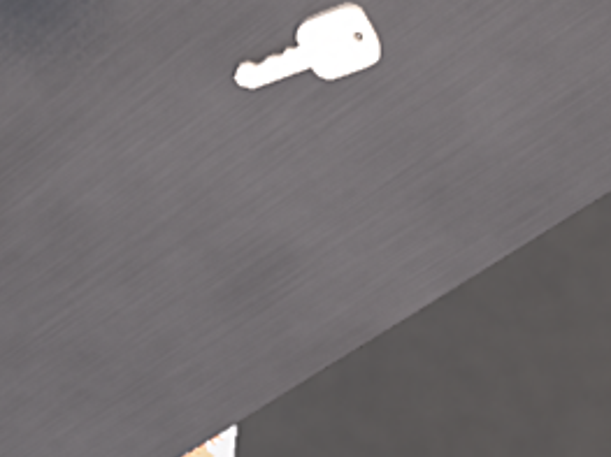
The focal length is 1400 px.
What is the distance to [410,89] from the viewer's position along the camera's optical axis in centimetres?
45.0

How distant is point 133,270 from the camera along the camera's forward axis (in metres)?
0.505

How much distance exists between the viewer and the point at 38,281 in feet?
1.672

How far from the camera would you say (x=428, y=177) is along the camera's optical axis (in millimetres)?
473

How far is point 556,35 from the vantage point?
17.13 inches

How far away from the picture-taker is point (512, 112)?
45.5cm

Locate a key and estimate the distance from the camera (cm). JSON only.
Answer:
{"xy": [319, 47], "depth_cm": 43.7}

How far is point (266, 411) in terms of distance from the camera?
113.2 cm

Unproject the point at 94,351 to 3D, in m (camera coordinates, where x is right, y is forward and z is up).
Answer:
(-0.079, 0.532, -0.046)

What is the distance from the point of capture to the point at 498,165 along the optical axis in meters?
0.469
